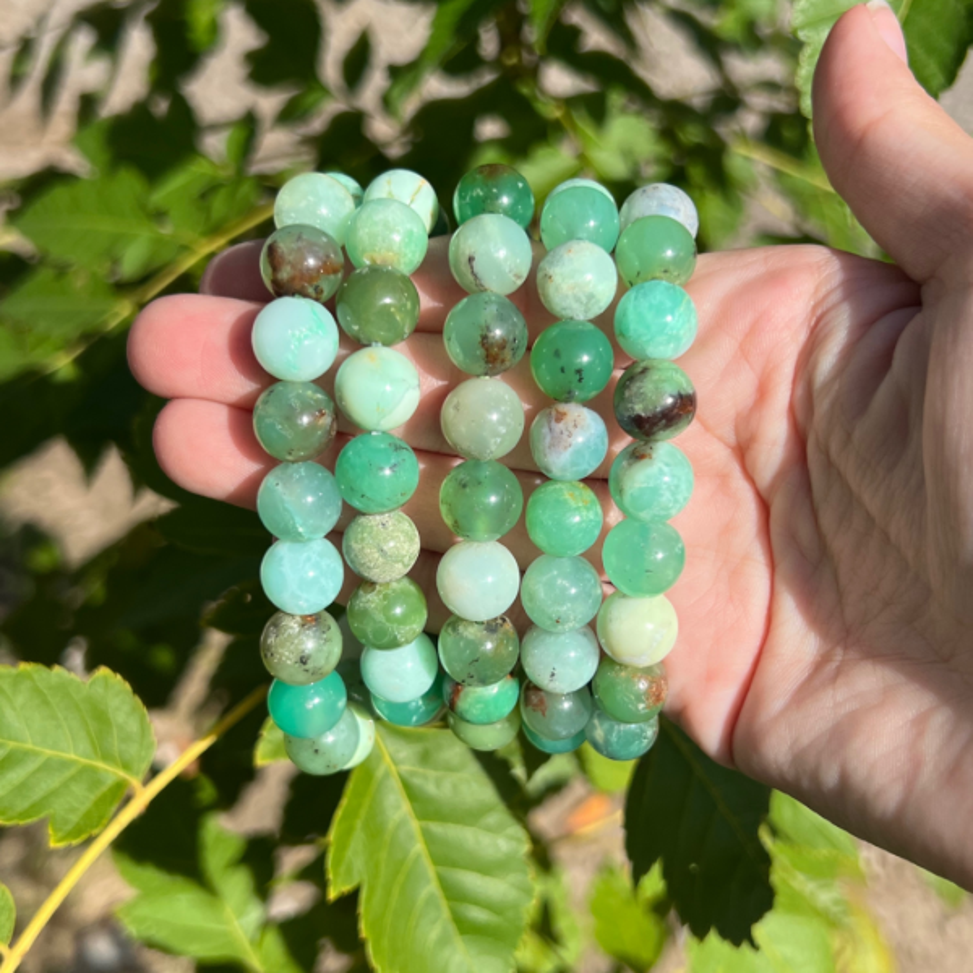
What's the camera's distance to the stack of bracelets in mm?
Answer: 170
Where along the depth axis is the chrysoprase bead at (295, 339), counting from the camera in mm?
Answer: 168
Depth to the pale green bead at (638, 628), please. Report lengths in mm.
Answer: 172
